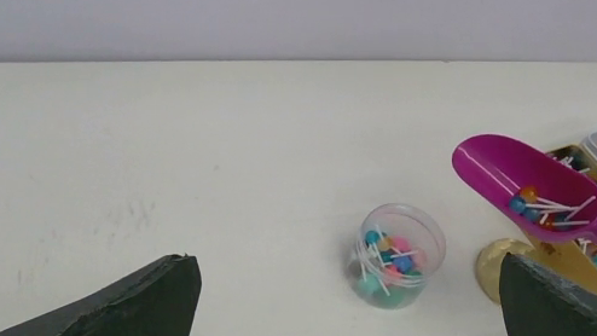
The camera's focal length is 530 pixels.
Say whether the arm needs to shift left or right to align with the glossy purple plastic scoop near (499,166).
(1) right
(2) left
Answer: 1
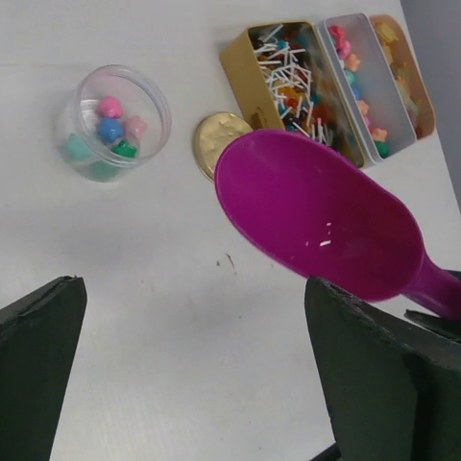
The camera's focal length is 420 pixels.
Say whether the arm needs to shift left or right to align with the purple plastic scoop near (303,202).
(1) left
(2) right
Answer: 2
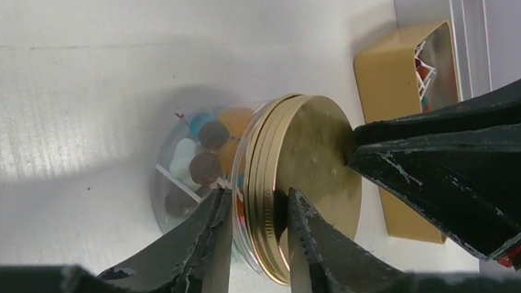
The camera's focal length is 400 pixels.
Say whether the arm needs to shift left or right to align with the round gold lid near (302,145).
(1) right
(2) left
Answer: 1
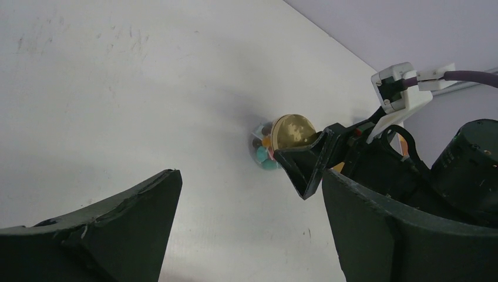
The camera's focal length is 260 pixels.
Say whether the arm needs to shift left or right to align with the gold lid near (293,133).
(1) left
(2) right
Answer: 2
